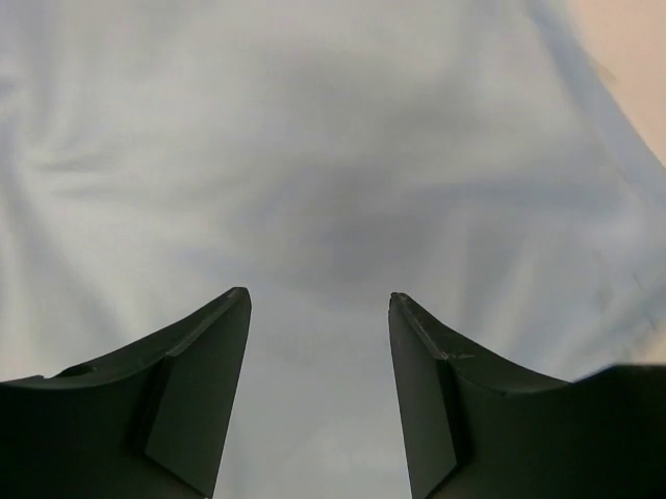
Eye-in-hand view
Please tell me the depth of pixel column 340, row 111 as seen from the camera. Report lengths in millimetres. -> 261 millimetres
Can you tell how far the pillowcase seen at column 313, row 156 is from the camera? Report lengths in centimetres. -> 26.9 centimetres
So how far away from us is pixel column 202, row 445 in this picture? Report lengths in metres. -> 0.097 metres
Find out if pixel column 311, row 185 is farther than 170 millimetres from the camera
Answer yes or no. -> yes
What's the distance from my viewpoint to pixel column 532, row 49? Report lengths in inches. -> 10.5 inches
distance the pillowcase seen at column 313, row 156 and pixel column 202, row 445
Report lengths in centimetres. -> 20.5 centimetres
